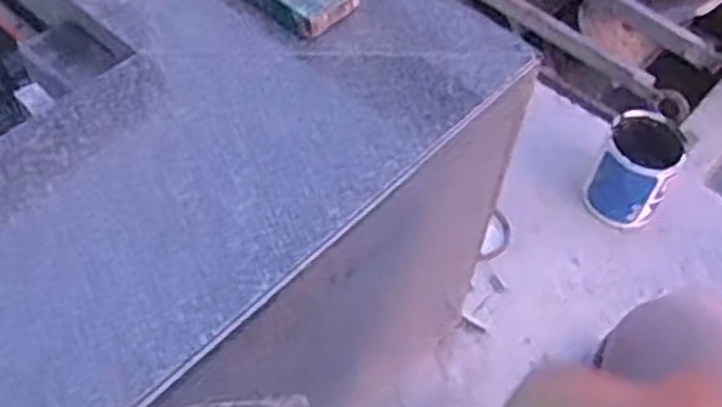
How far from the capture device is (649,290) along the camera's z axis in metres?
1.053

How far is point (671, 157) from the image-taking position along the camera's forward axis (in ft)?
3.506

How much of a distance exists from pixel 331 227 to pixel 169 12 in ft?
0.811

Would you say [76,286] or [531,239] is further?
[531,239]

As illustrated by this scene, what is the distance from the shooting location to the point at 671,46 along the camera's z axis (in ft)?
6.790

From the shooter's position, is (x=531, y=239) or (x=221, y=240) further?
(x=531, y=239)

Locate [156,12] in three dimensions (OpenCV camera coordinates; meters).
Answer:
(-0.164, -0.153, 0.660)

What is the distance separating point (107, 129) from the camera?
1.900 ft

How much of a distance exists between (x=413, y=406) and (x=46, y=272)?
1.723 ft

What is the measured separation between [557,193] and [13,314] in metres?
0.834

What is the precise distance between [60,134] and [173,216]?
0.366 ft

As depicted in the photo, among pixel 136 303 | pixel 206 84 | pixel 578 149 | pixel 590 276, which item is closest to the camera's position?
pixel 136 303

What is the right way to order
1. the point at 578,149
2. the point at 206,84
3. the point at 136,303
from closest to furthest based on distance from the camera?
the point at 136,303 → the point at 206,84 → the point at 578,149

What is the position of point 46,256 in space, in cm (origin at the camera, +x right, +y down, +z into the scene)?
(-19.4, 3.3, 50.9)

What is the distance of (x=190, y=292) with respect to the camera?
1.646 feet

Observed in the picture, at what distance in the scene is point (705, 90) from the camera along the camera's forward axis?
2058mm

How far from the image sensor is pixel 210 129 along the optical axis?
22.95 inches

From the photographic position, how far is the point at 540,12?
7.501 ft

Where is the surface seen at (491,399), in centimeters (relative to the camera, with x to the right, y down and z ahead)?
(15.4, 23.0, 97.0)

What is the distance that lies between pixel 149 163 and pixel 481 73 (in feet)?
0.844

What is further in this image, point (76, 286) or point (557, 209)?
point (557, 209)

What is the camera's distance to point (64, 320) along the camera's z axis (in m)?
0.484

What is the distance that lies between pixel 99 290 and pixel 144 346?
4.8cm
